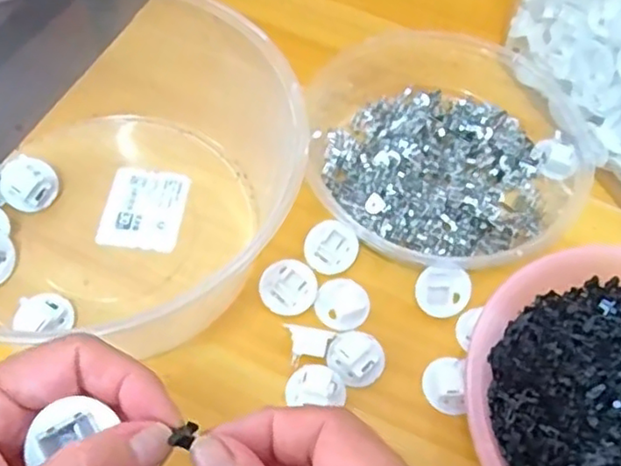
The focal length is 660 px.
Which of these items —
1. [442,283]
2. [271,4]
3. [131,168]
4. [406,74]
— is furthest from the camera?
[271,4]

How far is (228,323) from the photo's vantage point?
1.263ft

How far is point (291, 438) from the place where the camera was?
0.666 feet

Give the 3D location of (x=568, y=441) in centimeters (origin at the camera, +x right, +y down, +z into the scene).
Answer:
(13.4, 10.9, 34.1)

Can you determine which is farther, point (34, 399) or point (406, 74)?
point (406, 74)

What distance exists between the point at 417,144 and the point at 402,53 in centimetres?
7.2

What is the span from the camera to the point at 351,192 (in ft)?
1.409

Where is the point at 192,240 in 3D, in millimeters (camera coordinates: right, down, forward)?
(-74, 5, 411)

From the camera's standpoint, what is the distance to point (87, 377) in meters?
0.213

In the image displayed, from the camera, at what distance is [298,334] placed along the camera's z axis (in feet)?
1.204

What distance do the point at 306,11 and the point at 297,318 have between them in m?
0.319

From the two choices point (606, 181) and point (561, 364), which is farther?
point (606, 181)

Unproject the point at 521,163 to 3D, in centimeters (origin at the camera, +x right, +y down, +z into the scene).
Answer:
(14.6, -4.8, 45.3)

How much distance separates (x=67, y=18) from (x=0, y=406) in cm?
71.2

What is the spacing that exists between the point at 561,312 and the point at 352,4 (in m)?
0.344

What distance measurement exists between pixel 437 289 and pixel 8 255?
0.843 feet

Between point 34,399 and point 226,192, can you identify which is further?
point 226,192

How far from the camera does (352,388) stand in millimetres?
375

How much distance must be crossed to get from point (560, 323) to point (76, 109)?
1.132 feet

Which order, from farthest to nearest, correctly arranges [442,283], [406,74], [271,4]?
1. [271,4]
2. [406,74]
3. [442,283]

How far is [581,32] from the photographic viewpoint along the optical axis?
43.0 cm

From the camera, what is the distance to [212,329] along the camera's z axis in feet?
1.254

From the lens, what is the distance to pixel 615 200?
0.451 m
